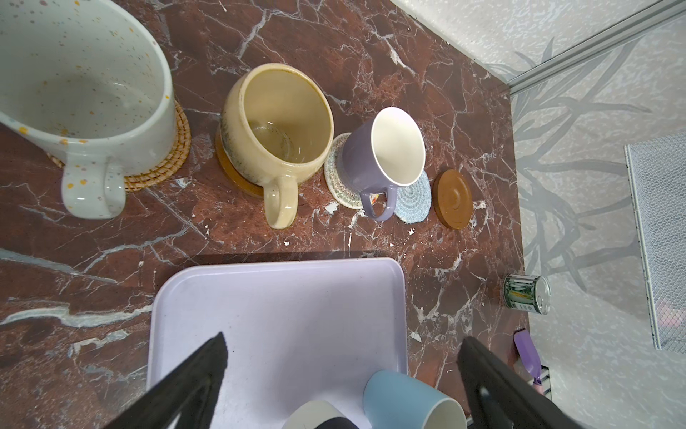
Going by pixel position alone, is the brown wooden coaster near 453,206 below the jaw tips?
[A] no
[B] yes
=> [A] no
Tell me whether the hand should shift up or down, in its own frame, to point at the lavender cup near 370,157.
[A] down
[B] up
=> [B] up
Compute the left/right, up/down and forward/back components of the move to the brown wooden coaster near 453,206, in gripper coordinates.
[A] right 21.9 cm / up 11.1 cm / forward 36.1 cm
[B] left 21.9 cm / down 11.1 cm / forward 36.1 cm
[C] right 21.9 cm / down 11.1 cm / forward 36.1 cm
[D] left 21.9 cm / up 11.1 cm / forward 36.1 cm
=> [C] right 21.9 cm / down 11.1 cm / forward 36.1 cm
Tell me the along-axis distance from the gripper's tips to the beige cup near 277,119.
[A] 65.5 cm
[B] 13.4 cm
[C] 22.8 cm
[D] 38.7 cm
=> [C] 22.8 cm
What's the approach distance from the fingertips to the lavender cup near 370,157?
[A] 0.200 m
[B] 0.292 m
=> [A] 0.200 m
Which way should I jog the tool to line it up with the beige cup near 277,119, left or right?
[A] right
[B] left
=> [B] left
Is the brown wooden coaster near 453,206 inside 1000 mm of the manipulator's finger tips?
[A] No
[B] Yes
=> [B] Yes
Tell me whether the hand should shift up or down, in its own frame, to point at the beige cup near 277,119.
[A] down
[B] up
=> [B] up
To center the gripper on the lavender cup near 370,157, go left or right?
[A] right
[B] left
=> [A] right
